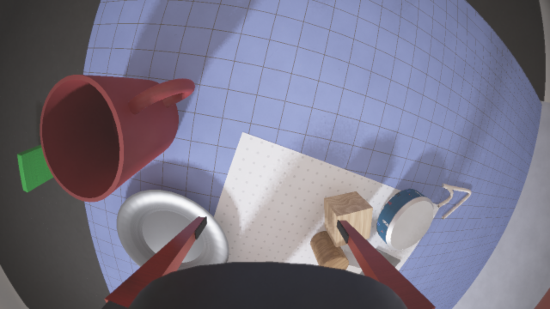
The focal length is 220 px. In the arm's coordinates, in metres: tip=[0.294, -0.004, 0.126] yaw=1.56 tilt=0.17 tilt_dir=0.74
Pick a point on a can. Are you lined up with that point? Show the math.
Can: at (405, 219)
Going straight down, the gripper lands at: (261, 167)
Error right in the image ≈ 0.176 m
Error up in the image ≈ -0.063 m
Image right, in the arm's axes = (cos(yaw), sin(yaw)) = (cos(1.56), sin(1.56)) = (0.011, 1.000)
Image up, in the arm's axes = (-sin(yaw), cos(yaw)) = (-1.000, 0.011)
Move = error right · image right + error up · image up = 0.176 · (0.011, 1.000) + (-0.063) · (-1.000, 0.011) = (0.065, 0.175) m
Goal = tip + move = (0.294, -0.004) + (0.065, 0.175) = (0.359, 0.171) m
Distance to move = √(0.065² + 0.175²) = 0.187 m
Lined up (within 0.02 m)? 0.187 ≥ 0.02, so no
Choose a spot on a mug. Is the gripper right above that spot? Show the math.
Mug: at (93, 131)
Going straight down, the gripper lands at: (261, 167)
Error right in the image ≈ -0.166 m
Error up in the image ≈ 0.048 m
Image right, in the arm's axes = (cos(yaw), sin(yaw)) = (cos(1.56), sin(1.56)) = (0.011, 1.000)
Image up, in the arm's axes = (-sin(yaw), cos(yaw)) = (-1.000, 0.011)
Move = error right · image right + error up · image up = -0.166 · (0.011, 1.000) + 0.048 · (-1.000, 0.011) = (-0.050, -0.165) m
Goal = tip + move = (0.294, -0.004) + (-0.050, -0.165) = (0.244, -0.169) m
Distance to move = √((-0.050)² + (-0.165)²) = 0.172 m
Lined up (within 0.02 m)? 0.172 ≥ 0.02, so no
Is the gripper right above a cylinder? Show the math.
Cylinder: at (327, 251)
Going straight down, the gripper lands at: (261, 167)
Error right in the image ≈ 0.071 m
Error up in the image ≈ -0.089 m
Image right, in the arm's axes = (cos(yaw), sin(yaw)) = (cos(1.56), sin(1.56)) = (0.011, 1.000)
Image up, in the arm's axes = (-sin(yaw), cos(yaw)) = (-1.000, 0.011)
Move = error right · image right + error up · image up = 0.071 · (0.011, 1.000) + (-0.089) · (-1.000, 0.011) = (0.090, 0.070) m
Goal = tip + move = (0.294, -0.004) + (0.090, 0.070) = (0.384, 0.066) m
Distance to move = √(0.090² + 0.070²) = 0.114 m
Lined up (within 0.02 m)? 0.114 ≥ 0.02, so no
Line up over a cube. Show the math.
Cube: at (348, 211)
Going straight down, the gripper lands at: (261, 167)
Error right in the image ≈ 0.086 m
Error up in the image ≈ -0.038 m
Image right, in the arm's axes = (cos(yaw), sin(yaw)) = (cos(1.56), sin(1.56)) = (0.011, 1.000)
Image up, in the arm's axes = (-sin(yaw), cos(yaw)) = (-1.000, 0.011)
Move = error right · image right + error up · image up = 0.086 · (0.011, 1.000) + (-0.038) · (-1.000, 0.011) = (0.039, 0.086) m
Goal = tip + move = (0.294, -0.004) + (0.039, 0.086) = (0.333, 0.082) m
Distance to move = √(0.039² + 0.086²) = 0.094 m
Lined up already (within 0.02 m)? 0.094 ≥ 0.02, so no
